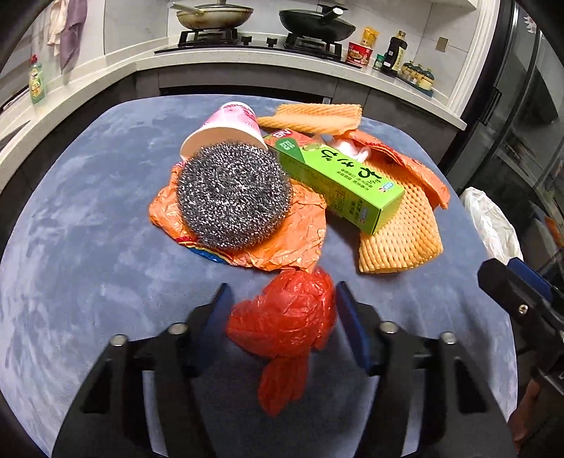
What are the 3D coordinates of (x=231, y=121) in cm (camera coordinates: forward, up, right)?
(17.0, 9.4, -4.5)

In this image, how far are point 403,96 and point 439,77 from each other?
507 millimetres

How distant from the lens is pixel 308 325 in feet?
0.320

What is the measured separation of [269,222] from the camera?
0.134 m

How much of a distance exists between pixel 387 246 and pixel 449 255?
0.428 ft

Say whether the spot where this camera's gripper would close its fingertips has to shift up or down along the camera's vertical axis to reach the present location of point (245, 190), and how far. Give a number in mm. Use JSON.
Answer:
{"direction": "up", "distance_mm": 59}

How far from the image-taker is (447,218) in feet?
0.793

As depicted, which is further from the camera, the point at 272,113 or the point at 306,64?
the point at 306,64

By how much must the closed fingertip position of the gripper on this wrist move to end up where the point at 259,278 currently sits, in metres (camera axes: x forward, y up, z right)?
(0.017, 0.000, -0.016)

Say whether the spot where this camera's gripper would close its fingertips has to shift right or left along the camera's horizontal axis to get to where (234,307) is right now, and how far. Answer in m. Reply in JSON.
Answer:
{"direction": "left", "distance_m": 0.027}

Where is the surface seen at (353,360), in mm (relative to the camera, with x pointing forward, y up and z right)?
(122, -89, 47)

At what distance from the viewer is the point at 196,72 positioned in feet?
1.666

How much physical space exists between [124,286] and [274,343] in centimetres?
11.4

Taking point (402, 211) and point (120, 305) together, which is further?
point (402, 211)

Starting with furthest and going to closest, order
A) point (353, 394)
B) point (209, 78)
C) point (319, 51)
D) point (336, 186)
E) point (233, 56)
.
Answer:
1. point (319, 51)
2. point (209, 78)
3. point (233, 56)
4. point (336, 186)
5. point (353, 394)

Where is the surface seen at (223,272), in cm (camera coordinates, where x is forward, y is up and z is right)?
(14.5, -3.1, -4.2)

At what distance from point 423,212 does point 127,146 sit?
1.120ft

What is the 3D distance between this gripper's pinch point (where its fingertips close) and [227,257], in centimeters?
4.4

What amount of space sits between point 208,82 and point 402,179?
652mm

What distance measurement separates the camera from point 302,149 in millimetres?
190

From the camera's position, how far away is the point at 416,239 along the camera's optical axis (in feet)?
0.467

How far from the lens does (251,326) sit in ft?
0.331

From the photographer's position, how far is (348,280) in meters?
0.159

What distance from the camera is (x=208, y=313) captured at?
0.085 metres

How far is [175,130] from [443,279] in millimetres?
373

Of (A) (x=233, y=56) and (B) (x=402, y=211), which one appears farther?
(A) (x=233, y=56)

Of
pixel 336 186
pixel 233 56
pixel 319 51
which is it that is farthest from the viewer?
pixel 319 51
